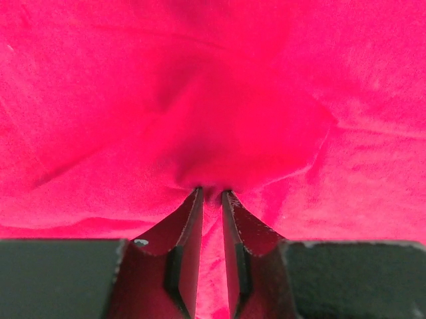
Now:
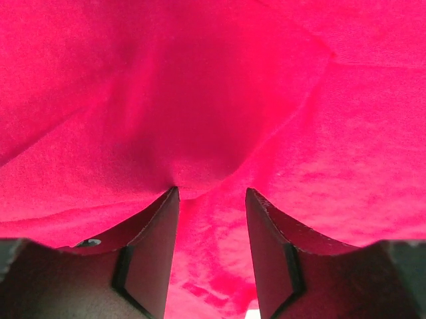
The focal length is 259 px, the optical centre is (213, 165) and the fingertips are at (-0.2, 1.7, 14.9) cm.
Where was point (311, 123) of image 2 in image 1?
[317, 175]
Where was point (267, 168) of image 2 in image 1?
[274, 211]
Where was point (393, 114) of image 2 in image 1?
[391, 174]
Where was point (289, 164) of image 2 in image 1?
[294, 209]
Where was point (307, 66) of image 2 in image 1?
[314, 128]
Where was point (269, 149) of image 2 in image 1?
[278, 193]
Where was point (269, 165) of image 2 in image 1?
[276, 208]
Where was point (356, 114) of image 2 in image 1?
[357, 171]
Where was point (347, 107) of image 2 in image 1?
[349, 165]
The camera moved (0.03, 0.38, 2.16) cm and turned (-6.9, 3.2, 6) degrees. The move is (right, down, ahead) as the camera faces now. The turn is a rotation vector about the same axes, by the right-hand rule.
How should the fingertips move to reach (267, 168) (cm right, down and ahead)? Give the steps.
Same point in image 1: (274, 211)
Lens distortion: small
With the camera's turn undone = (274, 211) rotated by (6.9, -3.2, -6) degrees = (261, 173)
Shift in x = 261 - 267 = -6 px, too small to triangulate
Estimated depth ≈ 16.8 cm
Right of the camera = (x - centre x) × depth / focal length = (267 - 213) × 16.8 / 259 = 3.5 cm
Down from the camera = (y - centre y) × depth / focal length = (168 - 165) × 16.8 / 259 = 0.2 cm
Offset = (right, down, depth) - fingertips = (3.5, 0.2, 16.8) - (-0.2, 1.7, 14.9) = (3.7, -1.5, 1.9) cm
Is that point where the fingertips would close? no
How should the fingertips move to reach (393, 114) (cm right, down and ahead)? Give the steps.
Same point in image 1: (391, 174)
Lens distortion: small
With the camera's turn undone = (391, 174) rotated by (6.9, -3.2, -6) degrees = (370, 126)
Shift in x = 370 - 393 = -23 px
Pixels from centre = 370 - 213 = 157 px
Depth = (focal length × move right - pixels from centre × move ahead) / shift = (259 × 0.03 - 157 × 2.16) / (-23) = (7.77 - 339.12) / (-23) = -331.35 / (-23) = 14.4 cm
Right of the camera ≈ 10.2 cm
Down from the camera ≈ -2.9 cm
Offset = (right, down, depth) - fingertips = (10.2, -2.9, 14.4) - (-0.2, 1.7, 14.9) = (10.4, -4.6, -0.5) cm
Is that point where the fingertips would close? no
